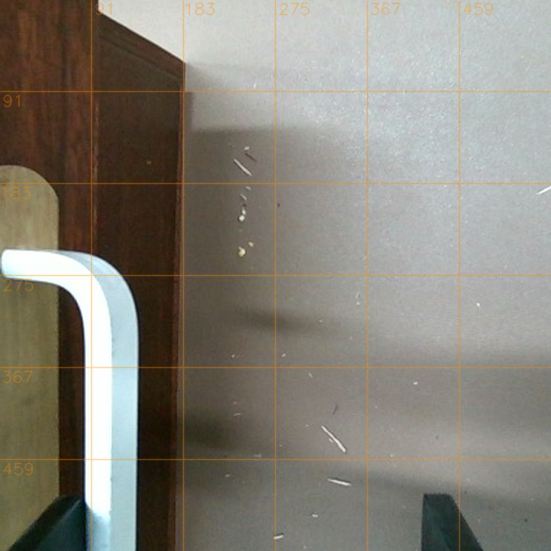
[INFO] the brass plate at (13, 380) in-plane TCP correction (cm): left: 7.0, up: 3.9
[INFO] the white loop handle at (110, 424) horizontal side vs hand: left
